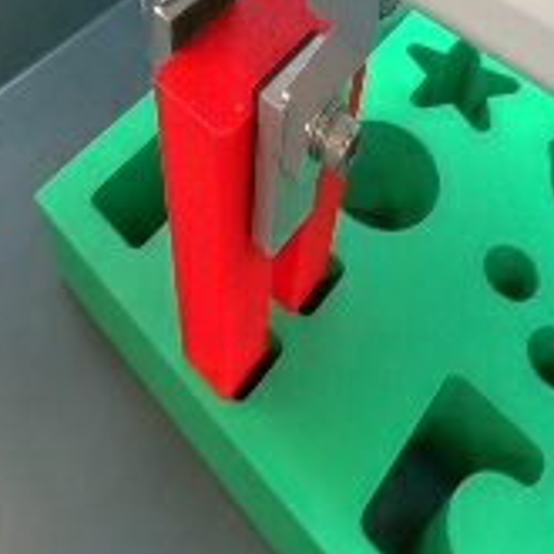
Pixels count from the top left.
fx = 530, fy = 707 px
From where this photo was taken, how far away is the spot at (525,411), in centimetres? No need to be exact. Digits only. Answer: 20
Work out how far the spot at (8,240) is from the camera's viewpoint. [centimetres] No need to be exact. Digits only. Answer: 28
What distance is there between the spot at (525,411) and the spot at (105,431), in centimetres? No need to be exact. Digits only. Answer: 17
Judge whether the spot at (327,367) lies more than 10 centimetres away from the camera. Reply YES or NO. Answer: YES.
